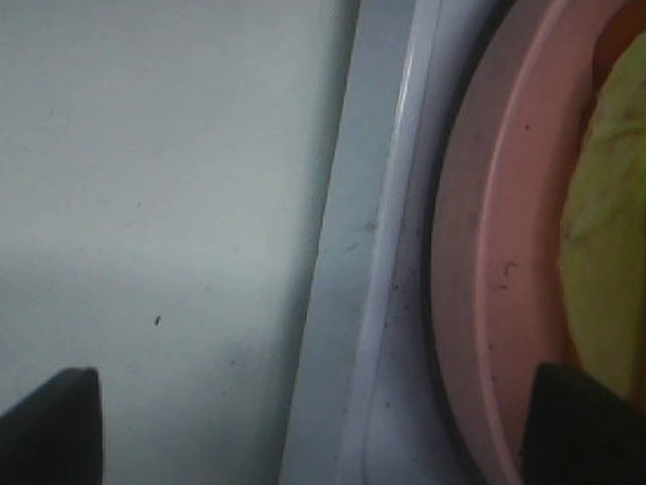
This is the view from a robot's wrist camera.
The spot at pixel <574, 3> is at a depth of 0.213m.
In camera coordinates, the spot at pixel <562, 46> has a depth of 0.213m.
The photo places the spot at pixel <14, 175> at a depth of 0.195m.
